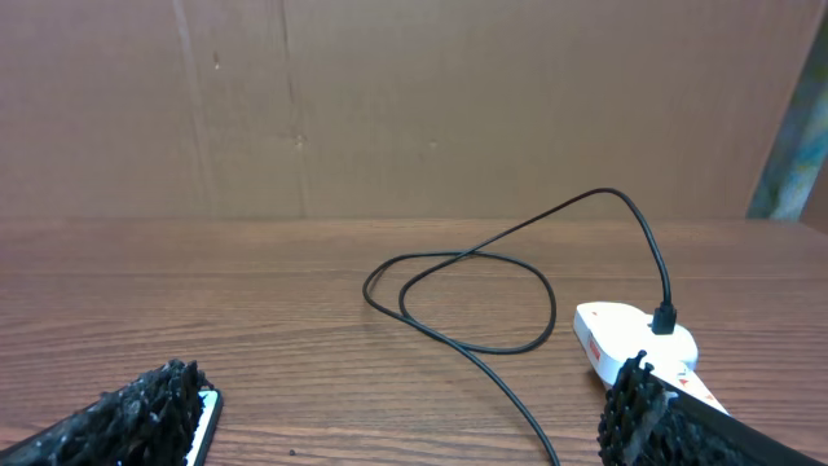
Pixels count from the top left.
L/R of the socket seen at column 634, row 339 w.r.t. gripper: right
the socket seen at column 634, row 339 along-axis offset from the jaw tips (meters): 0.173
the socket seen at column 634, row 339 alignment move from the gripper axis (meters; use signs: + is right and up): 0.162, -0.127
